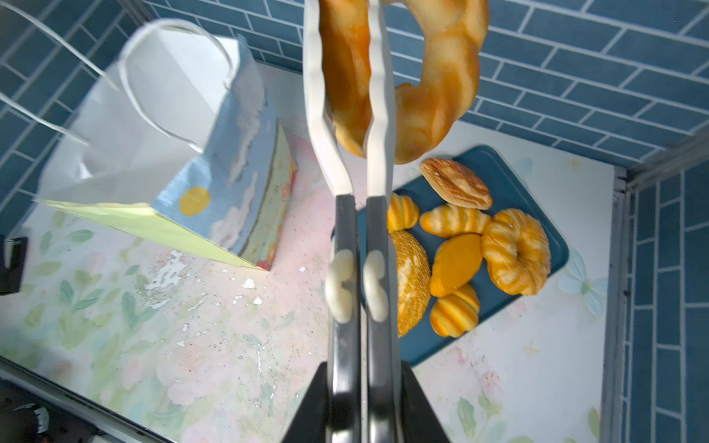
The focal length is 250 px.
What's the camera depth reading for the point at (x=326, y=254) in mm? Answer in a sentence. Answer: The point at (x=326, y=254) appears at a camera distance of 477 mm.
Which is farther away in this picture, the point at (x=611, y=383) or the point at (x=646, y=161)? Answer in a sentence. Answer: Between the point at (x=611, y=383) and the point at (x=646, y=161), the one lying at greater depth is the point at (x=646, y=161).
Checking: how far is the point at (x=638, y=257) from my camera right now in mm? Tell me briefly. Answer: The depth at the point at (x=638, y=257) is 499 mm.
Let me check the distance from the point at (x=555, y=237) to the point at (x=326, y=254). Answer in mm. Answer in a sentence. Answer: The distance from the point at (x=555, y=237) to the point at (x=326, y=254) is 436 mm.
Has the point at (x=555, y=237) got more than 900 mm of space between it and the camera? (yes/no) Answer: no
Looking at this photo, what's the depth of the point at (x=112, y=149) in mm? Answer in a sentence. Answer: The point at (x=112, y=149) appears at a camera distance of 278 mm.
